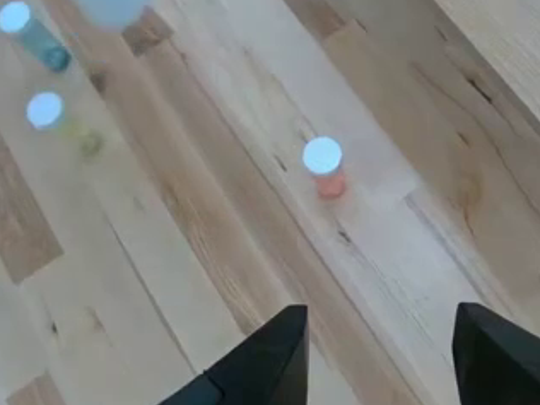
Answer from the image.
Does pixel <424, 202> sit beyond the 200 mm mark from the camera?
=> yes
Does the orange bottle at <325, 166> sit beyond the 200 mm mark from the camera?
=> yes
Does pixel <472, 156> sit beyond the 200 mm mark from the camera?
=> yes
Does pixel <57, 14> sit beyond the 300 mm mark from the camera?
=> yes
